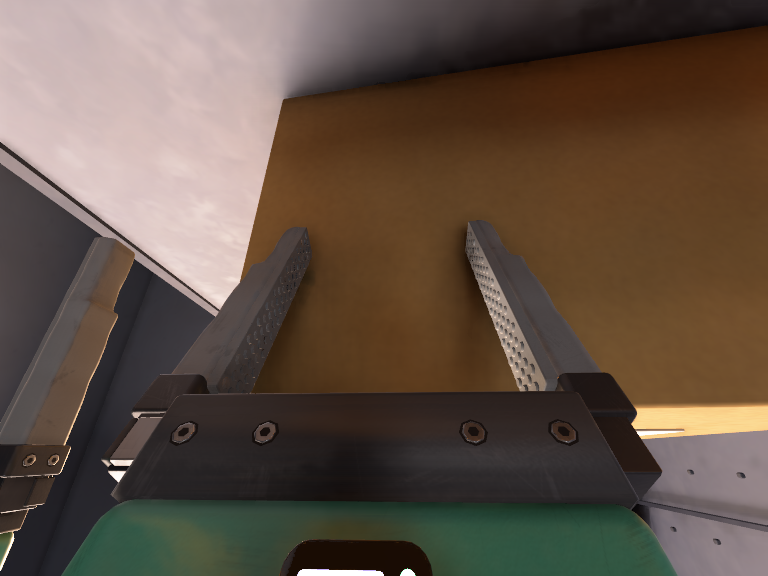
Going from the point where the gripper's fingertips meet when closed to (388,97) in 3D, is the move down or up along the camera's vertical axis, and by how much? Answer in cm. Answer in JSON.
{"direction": "up", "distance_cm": 11.7}

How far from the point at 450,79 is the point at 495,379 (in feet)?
0.717

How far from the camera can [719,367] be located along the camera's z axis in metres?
0.127

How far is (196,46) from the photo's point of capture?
22.7 cm

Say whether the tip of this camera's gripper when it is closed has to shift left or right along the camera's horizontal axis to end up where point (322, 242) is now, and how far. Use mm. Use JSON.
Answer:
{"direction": "left", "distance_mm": 37}

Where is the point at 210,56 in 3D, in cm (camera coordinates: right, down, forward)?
(-12.6, -16.8, 23.2)

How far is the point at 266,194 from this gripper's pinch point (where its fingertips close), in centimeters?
9.8

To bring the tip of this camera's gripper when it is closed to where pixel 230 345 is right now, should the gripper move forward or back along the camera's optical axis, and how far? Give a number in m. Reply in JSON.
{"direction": "back", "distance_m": 0.073}

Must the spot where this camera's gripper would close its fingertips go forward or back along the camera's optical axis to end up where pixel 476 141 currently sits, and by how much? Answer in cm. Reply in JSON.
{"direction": "forward", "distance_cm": 3.8}

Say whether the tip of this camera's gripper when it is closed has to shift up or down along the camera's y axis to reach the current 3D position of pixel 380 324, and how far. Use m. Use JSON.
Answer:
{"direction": "down", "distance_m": 0.043}

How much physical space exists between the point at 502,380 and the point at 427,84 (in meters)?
0.218

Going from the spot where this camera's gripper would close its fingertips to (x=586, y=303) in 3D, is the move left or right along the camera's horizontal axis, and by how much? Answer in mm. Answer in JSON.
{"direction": "right", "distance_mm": 91}

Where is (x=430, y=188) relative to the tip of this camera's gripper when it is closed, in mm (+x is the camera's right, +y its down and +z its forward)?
(26, -34, 26)

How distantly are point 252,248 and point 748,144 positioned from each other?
28.2cm

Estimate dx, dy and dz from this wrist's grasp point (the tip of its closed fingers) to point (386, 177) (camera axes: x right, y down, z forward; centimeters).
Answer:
(0.0, -4.4, 3.6)

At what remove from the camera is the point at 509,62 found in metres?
0.236

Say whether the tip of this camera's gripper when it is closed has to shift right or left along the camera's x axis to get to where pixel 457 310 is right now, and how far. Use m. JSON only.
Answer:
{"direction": "right", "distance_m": 0.034}

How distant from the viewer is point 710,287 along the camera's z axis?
142mm

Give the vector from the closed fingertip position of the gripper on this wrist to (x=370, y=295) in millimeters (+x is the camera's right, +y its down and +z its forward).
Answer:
(-9, 29, -1)

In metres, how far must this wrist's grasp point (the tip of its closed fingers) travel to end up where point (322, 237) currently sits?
0.043
